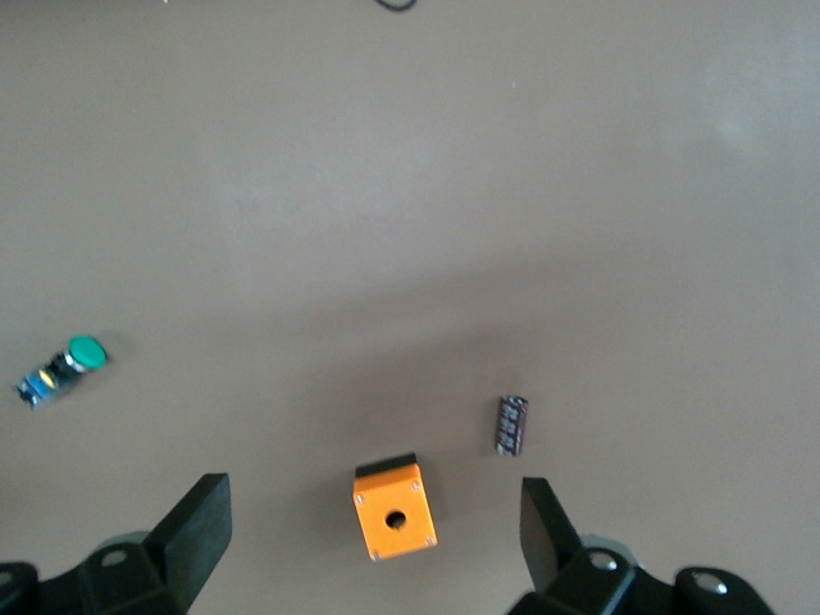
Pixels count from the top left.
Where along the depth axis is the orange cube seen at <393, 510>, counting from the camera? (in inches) It's 20.0 inches away.
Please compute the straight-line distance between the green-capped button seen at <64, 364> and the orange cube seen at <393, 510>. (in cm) Close to 36.2 centimeters.
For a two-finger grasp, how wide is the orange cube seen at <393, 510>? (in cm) About 7.2 centimeters.
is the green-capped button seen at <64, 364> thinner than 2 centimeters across no
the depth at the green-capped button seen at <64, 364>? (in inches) The camera is 19.3 inches from the green-capped button seen at <64, 364>.
